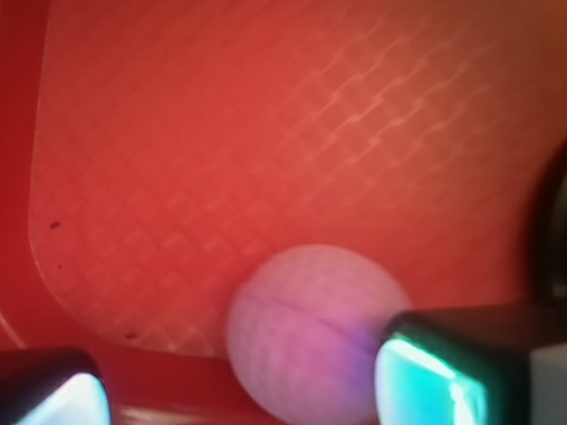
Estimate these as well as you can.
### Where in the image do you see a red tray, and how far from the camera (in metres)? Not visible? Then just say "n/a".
(242,110), 0.099 m

